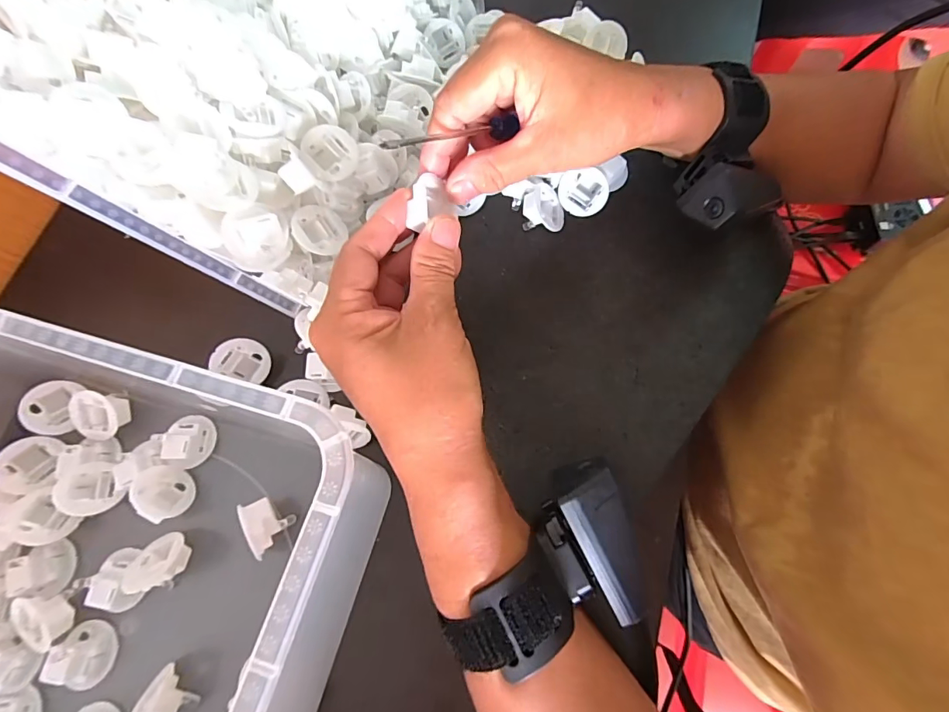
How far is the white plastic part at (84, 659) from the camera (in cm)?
25.0
